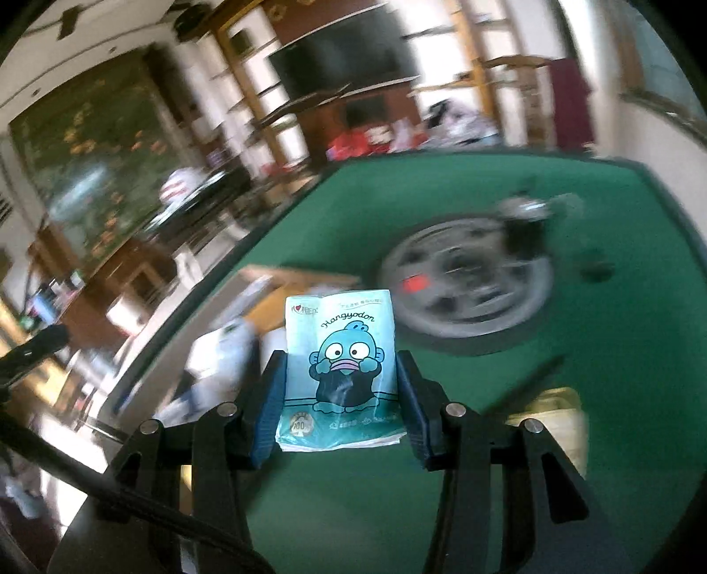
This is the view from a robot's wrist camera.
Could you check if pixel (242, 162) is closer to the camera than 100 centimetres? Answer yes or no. no
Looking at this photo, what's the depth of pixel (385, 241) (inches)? 14.3 inches, roughly.
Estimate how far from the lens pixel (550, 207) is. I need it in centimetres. Its depth is about 29.2 centimetres.
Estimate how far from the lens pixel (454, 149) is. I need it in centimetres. 54.7 centimetres from the camera.
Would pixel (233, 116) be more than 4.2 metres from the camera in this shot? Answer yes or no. no
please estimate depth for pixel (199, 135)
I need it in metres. I'd say 2.544 metres.
